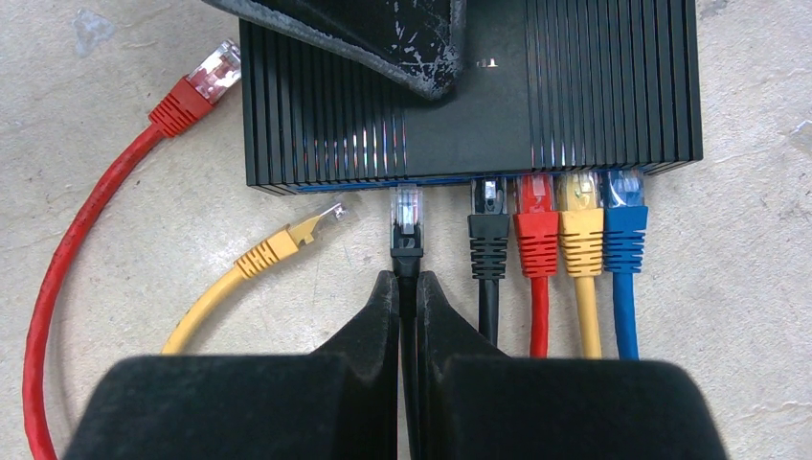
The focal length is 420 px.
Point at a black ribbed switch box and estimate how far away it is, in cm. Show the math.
Location: (574, 98)
Edge pixels: (244, 104), (698, 78)
Size in the image = sqrt((698 - 244)^2 + (104 - 78)^2) = 455 px
Actual size ≈ 13.7 cm
Depth = focal length * actual size / size in the image = 420 * 13.7 / 455 = 12.6 cm
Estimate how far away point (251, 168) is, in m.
0.13
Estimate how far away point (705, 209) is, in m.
0.15
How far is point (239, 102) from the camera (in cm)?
15.8
